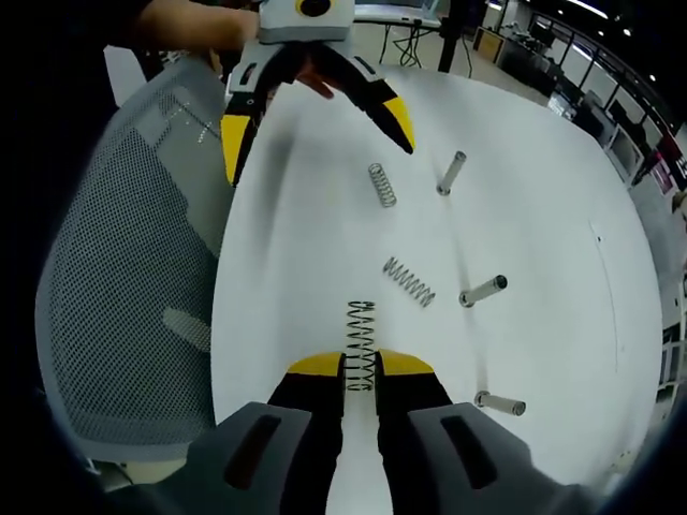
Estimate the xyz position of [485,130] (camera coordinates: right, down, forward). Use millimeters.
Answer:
(232, -216, 305)

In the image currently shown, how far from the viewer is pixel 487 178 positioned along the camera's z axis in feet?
0.830

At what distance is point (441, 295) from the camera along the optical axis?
0.190 m

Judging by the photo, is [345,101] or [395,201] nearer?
[395,201]

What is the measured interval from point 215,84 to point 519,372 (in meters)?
0.503

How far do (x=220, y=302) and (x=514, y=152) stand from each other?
46.5 cm

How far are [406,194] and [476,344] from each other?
0.167 meters

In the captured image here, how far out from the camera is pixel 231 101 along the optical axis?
0.114 meters

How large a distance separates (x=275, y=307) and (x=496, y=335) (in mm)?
204

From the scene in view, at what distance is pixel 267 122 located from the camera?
29.1 cm

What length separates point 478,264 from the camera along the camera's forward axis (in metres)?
0.203

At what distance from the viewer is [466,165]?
0.260 m

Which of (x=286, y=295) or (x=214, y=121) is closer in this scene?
(x=286, y=295)

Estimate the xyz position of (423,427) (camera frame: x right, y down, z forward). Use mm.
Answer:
(20, 48, 47)

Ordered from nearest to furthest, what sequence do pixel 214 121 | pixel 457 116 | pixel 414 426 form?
1. pixel 414 426
2. pixel 214 121
3. pixel 457 116

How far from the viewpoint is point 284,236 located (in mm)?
211

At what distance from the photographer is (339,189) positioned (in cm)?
23.5

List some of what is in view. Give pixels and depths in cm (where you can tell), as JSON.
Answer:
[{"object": "mesh chair", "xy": [118, 268]}, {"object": "spring", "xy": [361, 341]}, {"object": "white table", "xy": [322, 248], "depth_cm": 20.6}]
